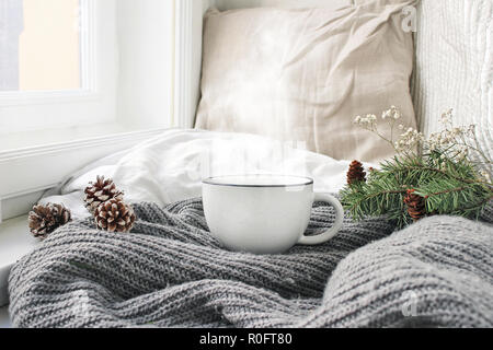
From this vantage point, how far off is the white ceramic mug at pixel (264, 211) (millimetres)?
709 mm
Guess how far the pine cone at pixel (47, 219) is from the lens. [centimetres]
79.2 cm
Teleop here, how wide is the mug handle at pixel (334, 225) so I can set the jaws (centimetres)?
3.7 cm
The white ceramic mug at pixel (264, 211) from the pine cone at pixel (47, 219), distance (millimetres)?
239 mm
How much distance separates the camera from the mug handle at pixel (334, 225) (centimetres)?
76.0 cm
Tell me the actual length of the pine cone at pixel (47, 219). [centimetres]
4.5 cm
